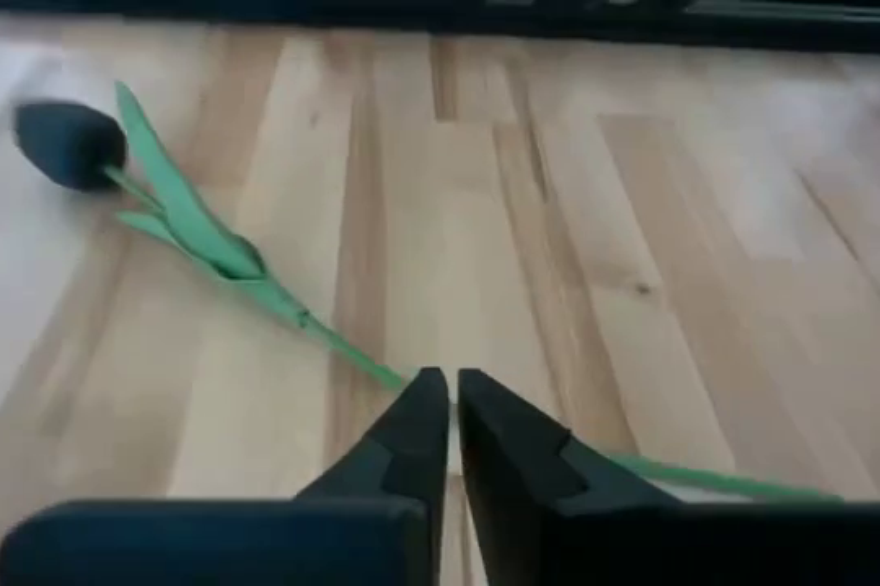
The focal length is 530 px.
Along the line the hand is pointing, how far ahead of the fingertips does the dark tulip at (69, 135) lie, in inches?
4.6 in.
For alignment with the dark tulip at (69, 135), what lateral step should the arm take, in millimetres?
142 mm to the left.
